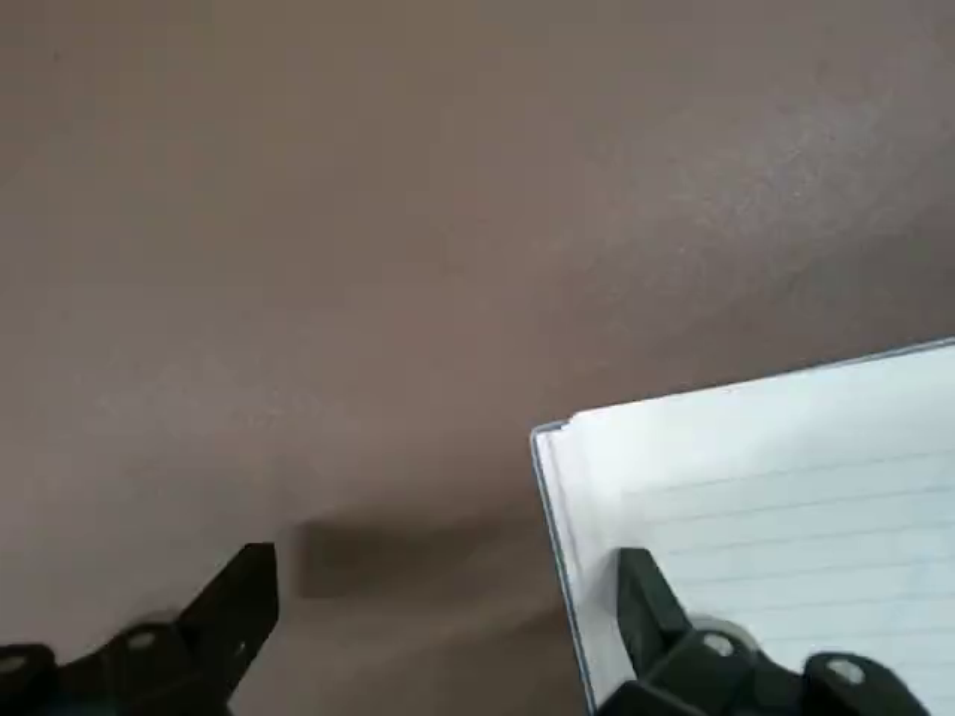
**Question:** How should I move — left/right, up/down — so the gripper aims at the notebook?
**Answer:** 83mm to the right, 21mm up

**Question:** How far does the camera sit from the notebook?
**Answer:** 139mm

